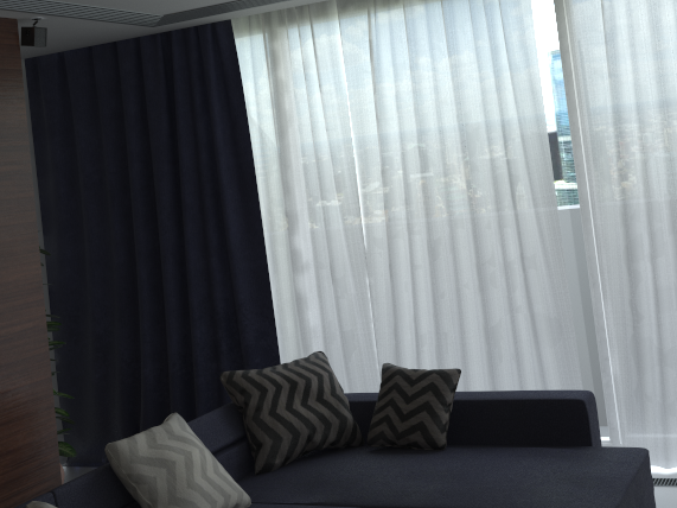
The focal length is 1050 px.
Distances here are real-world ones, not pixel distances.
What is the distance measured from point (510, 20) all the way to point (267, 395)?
2235mm

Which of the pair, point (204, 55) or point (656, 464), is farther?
point (204, 55)

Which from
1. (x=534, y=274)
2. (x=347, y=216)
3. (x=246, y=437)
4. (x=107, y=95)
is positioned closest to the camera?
(x=246, y=437)

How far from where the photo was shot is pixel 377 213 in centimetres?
580

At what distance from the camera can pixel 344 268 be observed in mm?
5933

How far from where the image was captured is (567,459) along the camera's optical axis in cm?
452

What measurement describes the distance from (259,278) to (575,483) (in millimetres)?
2434

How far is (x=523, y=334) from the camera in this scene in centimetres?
551

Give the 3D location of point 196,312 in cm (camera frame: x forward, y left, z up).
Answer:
(625, 83, -33)

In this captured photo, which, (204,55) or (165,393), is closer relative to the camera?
(204,55)

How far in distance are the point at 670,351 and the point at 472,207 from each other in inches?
47.2

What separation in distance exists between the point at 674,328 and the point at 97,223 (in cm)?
346

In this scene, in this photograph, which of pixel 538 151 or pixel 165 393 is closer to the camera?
pixel 538 151

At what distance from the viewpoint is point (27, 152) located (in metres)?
5.19

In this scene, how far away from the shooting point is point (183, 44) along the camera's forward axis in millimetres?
6141

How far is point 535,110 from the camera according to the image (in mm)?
5294

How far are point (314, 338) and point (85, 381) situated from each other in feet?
5.30

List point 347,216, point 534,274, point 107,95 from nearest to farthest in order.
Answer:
1. point 534,274
2. point 347,216
3. point 107,95

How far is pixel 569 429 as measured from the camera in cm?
477

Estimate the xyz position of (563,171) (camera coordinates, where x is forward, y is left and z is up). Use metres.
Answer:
(5.39, -1.17, 0.42)

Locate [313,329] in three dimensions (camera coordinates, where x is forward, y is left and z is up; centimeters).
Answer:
(606, 14, -42)

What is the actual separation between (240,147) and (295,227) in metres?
0.56

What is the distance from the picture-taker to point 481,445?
4930mm
